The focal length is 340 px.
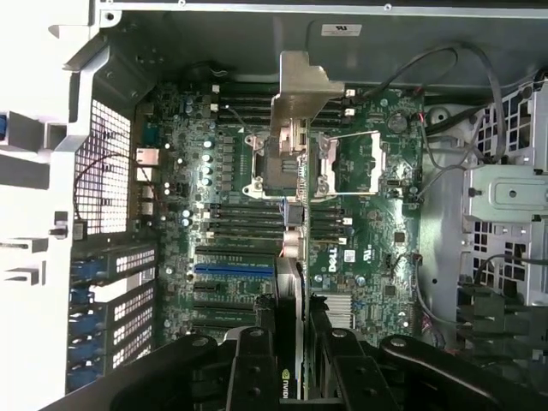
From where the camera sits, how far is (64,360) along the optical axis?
22.5 cm

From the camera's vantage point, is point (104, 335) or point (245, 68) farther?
point (245, 68)

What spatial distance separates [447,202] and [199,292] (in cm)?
29.5

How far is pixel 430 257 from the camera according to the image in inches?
14.88

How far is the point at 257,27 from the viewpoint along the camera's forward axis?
10.06 inches

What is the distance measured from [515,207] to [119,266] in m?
0.340

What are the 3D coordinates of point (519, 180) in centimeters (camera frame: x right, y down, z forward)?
(20.9, -2.5, 28.4)

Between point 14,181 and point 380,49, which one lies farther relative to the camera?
point 14,181

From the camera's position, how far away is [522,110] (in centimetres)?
30.3

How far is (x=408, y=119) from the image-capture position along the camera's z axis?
1.195 ft

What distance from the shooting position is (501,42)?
26.1 cm

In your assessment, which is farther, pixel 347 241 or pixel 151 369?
pixel 347 241

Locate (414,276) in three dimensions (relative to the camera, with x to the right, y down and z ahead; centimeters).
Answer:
(15.3, 7.2, 36.2)

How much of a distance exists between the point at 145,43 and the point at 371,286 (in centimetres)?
32.1

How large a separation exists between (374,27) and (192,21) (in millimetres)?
136

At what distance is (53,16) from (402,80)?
312 millimetres

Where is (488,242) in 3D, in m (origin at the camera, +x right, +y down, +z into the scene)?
(0.221, 0.034, 0.342)

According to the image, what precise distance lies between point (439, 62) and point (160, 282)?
0.358 metres

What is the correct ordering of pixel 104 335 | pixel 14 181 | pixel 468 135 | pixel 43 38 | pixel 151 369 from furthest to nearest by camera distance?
pixel 43 38
pixel 468 135
pixel 14 181
pixel 104 335
pixel 151 369

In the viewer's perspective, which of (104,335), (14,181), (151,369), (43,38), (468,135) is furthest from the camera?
(43,38)

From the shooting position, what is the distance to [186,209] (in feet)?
1.226

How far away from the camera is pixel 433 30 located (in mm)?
246

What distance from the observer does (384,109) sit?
36.6cm
